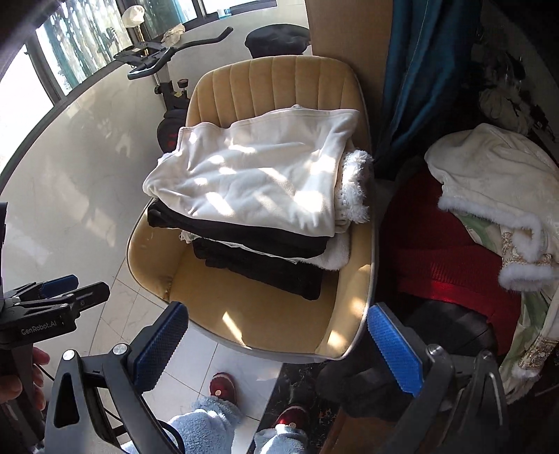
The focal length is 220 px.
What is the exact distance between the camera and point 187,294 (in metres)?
0.491

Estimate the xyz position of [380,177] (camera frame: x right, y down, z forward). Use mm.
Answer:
(260, -155, 479)

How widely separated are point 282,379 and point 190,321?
0.483 metres

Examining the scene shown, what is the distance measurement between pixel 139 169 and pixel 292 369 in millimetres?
1380

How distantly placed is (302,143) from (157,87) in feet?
3.019

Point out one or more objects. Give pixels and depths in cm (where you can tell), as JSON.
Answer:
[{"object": "folded cream garment", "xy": [255, 178], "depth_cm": 34.2}, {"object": "teal curtain", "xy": [419, 70]}, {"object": "tan padded chair", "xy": [266, 321], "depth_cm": 42.8}]

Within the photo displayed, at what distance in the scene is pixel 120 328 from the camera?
90.1 centimetres

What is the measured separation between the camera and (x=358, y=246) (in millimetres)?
320

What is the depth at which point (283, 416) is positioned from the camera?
1.937 feet

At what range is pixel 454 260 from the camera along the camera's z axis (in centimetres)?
25.3

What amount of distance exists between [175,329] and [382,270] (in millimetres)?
343

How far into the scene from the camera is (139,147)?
1051 millimetres

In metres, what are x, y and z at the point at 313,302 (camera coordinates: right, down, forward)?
(0.076, 0.132, 0.434)

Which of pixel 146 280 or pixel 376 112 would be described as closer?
pixel 376 112

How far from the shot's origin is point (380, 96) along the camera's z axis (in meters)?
0.349

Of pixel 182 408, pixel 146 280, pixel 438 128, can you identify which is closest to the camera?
pixel 438 128

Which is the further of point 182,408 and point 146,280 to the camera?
point 182,408

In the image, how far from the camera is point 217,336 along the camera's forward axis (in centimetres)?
42.6
